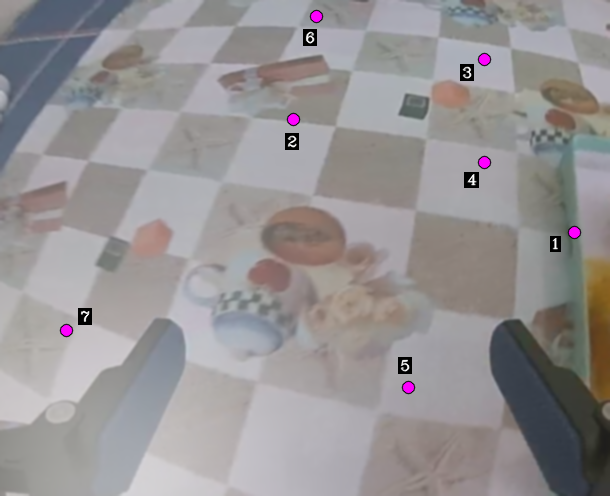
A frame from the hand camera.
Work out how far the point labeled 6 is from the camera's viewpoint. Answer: 37.3 centimeters
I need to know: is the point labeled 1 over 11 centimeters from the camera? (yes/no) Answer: Yes
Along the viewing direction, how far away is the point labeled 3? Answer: 31.4 centimeters
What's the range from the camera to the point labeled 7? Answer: 25.7 centimeters
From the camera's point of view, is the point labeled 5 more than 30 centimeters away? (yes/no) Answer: No
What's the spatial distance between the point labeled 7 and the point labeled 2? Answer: 22.4 centimeters
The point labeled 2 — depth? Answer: 31.1 centimeters
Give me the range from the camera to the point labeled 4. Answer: 26.9 centimeters
